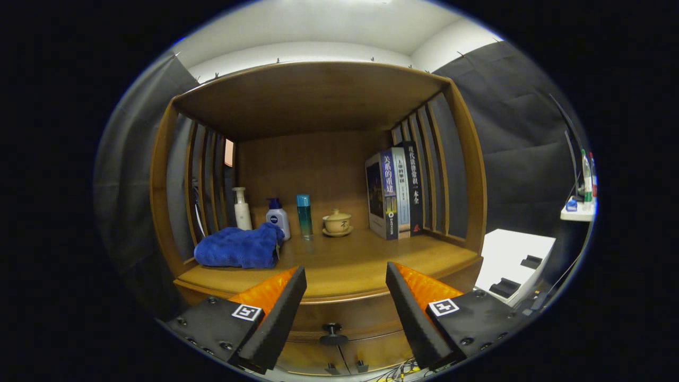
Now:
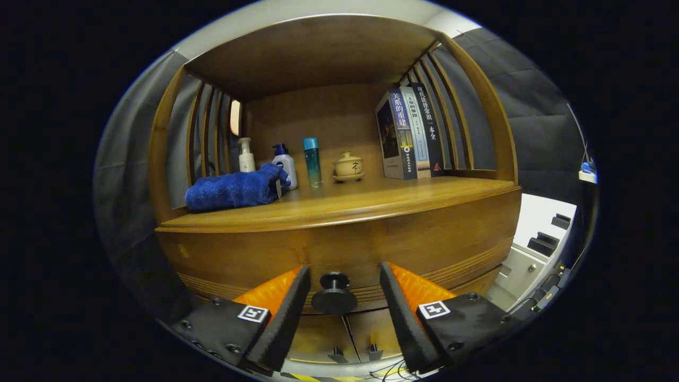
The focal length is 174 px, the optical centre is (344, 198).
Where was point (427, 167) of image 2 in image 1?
[408, 229]
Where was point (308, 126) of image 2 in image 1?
[299, 173]
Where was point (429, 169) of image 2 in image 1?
[410, 230]
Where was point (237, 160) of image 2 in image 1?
[232, 207]
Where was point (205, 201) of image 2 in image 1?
[215, 261]
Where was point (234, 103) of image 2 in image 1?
[228, 143]
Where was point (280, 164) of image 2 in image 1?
[274, 218]
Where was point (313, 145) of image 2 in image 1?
[305, 203]
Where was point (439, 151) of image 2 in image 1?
[420, 213]
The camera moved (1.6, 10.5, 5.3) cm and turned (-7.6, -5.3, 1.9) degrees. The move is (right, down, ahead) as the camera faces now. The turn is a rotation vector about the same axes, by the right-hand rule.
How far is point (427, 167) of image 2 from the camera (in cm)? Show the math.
Same point in image 1: (408, 229)
Lens distortion: too large to triangulate
Depth by eye ≈ 35.0 cm
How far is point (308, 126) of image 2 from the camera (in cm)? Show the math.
Same point in image 1: (299, 173)
Lens distortion: too large to triangulate
Depth by eye ≈ 48.6 cm
